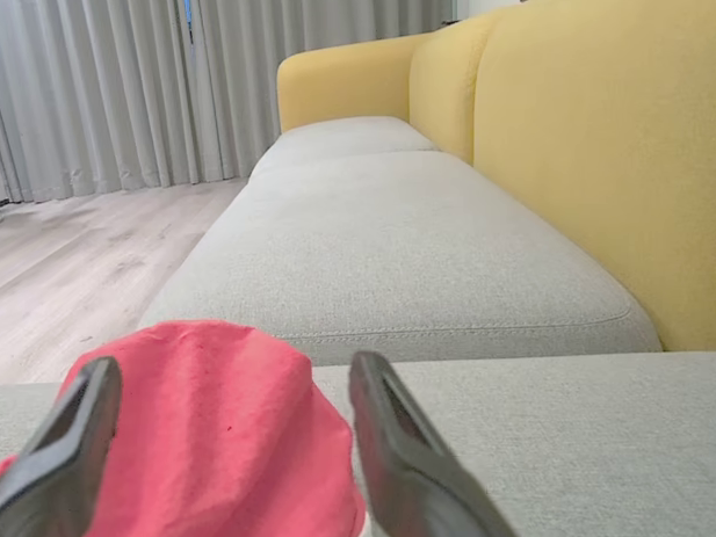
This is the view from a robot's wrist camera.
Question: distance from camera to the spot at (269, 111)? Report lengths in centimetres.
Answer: About 354.2 centimetres

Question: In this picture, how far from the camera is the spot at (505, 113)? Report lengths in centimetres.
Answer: About 128.5 centimetres

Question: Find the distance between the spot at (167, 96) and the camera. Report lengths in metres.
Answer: About 3.483 metres

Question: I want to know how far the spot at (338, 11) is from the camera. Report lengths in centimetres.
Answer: About 341.5 centimetres

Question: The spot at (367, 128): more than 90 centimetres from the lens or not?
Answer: Yes

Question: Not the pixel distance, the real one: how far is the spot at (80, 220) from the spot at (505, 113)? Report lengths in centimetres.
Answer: About 232.7 centimetres

